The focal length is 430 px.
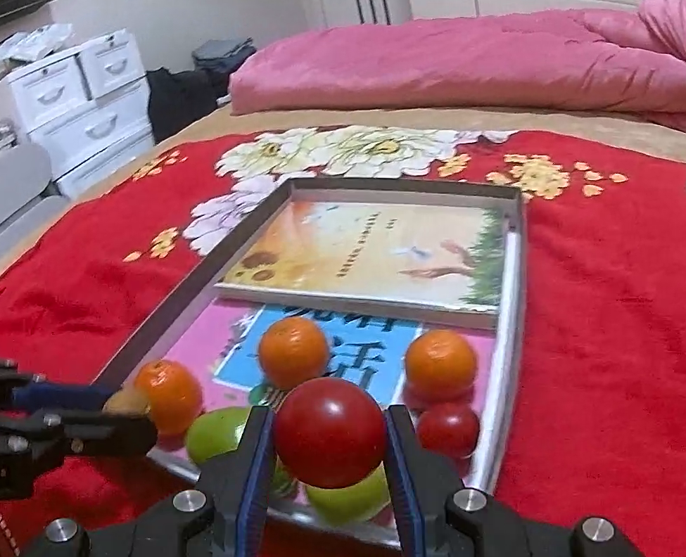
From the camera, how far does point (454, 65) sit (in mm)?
649

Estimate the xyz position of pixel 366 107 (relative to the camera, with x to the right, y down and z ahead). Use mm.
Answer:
(44, -305, 728)

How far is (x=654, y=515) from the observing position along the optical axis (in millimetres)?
135

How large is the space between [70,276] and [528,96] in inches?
27.22

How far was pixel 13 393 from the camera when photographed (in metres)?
0.147

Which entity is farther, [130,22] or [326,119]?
[130,22]

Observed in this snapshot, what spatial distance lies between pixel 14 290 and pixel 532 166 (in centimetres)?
58.5

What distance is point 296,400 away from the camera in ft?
0.363

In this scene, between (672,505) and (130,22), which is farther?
(130,22)

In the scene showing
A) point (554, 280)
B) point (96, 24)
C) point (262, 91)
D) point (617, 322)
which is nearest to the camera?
point (617, 322)

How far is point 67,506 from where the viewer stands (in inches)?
7.40

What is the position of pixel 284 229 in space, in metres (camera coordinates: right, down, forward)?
(-0.052, -0.044, 0.381)

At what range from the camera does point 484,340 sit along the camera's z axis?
24.9 centimetres

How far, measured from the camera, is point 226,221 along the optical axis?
42.0 centimetres

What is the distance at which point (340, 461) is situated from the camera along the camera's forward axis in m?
0.101

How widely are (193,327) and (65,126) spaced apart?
52.25 inches

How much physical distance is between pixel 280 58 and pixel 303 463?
887 millimetres

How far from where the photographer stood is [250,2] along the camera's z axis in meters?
2.436

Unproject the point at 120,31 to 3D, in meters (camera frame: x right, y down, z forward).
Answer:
(-0.826, -0.953, 1.280)

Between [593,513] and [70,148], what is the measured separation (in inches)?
62.44

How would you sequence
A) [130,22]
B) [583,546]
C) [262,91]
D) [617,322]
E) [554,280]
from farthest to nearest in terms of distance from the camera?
[130,22] > [262,91] > [554,280] > [617,322] > [583,546]

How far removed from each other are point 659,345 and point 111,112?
65.69 inches

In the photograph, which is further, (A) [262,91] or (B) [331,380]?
(A) [262,91]
